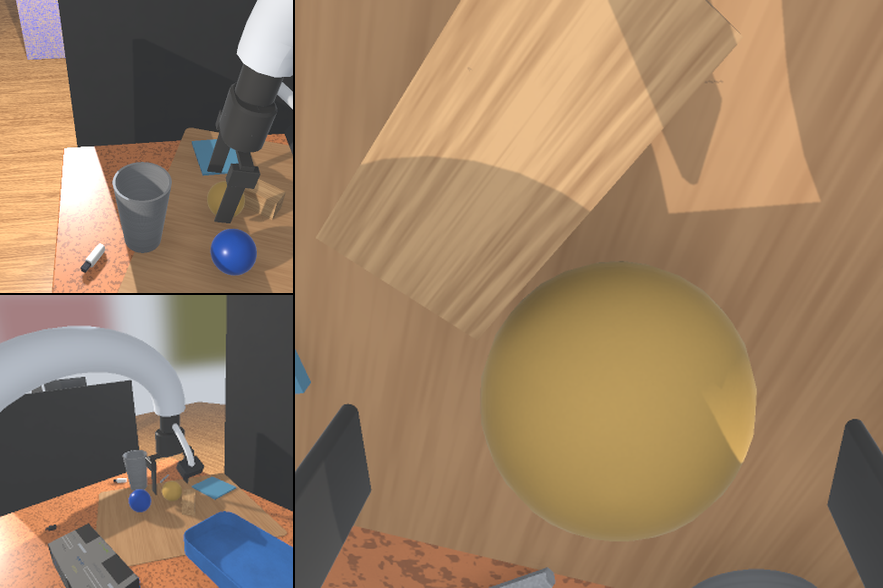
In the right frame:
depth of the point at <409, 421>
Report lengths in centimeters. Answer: 16.3 centimeters
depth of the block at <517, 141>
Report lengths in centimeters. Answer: 8.5 centimeters
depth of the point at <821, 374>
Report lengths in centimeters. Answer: 14.6 centimeters
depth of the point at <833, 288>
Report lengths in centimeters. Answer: 13.3 centimeters
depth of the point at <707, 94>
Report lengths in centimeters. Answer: 11.3 centimeters
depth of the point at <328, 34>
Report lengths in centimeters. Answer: 11.2 centimeters
